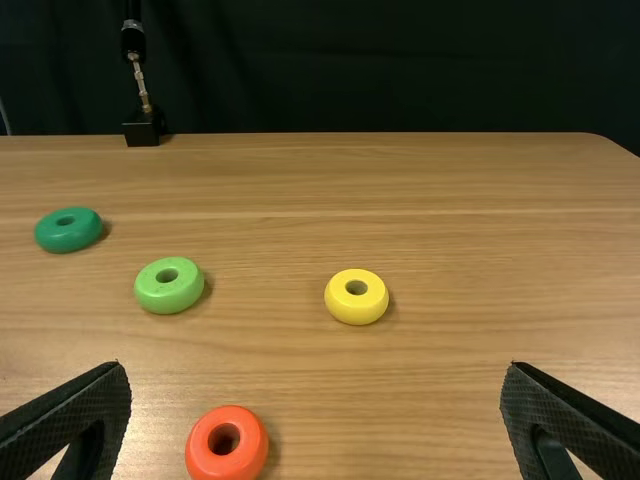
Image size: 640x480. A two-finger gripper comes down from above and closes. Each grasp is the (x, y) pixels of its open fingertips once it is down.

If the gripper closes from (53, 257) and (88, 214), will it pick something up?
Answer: Yes

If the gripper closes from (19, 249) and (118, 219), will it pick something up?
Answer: Yes

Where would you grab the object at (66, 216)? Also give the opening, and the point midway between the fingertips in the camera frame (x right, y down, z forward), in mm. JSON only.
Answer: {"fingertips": [[26, 249], [113, 221]], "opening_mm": 79, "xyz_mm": [-238, -7, 379]}

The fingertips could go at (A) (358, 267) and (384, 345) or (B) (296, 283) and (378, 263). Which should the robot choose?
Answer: A

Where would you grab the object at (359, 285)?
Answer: [[312, 298], [400, 308]]

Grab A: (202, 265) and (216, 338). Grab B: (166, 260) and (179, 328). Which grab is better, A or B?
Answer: B

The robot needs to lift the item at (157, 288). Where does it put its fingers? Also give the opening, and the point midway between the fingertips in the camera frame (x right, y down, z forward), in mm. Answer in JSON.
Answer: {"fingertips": [[123, 306], [217, 277]], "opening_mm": 75, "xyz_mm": [-115, 41, 315]}

